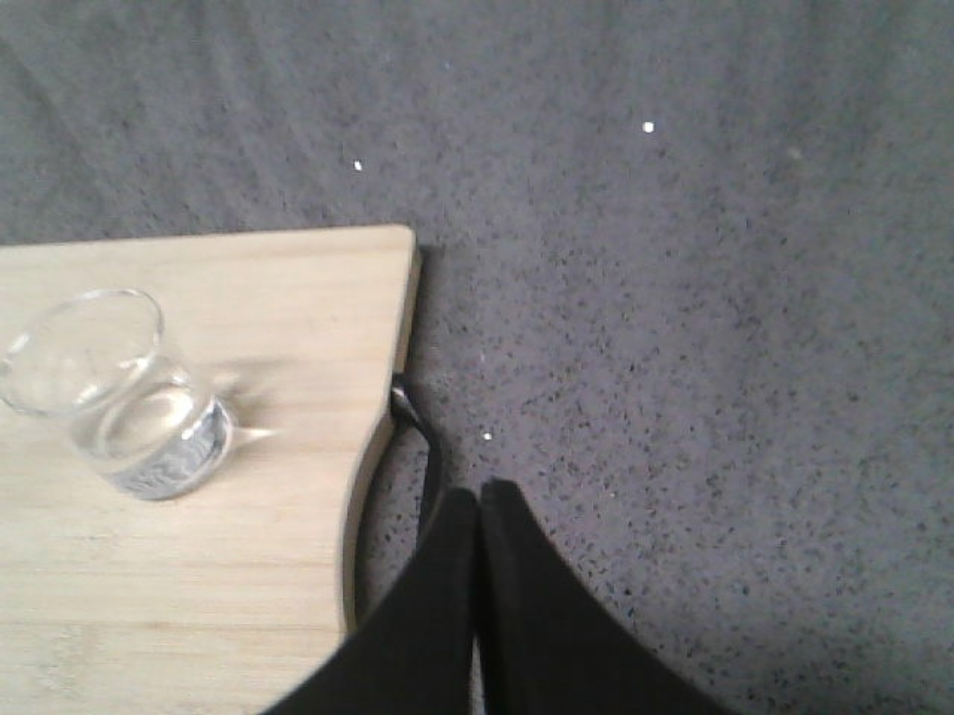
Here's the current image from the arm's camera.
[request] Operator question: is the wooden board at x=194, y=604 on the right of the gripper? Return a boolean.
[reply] false
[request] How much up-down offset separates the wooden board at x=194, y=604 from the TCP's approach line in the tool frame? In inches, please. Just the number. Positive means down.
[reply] 3.4
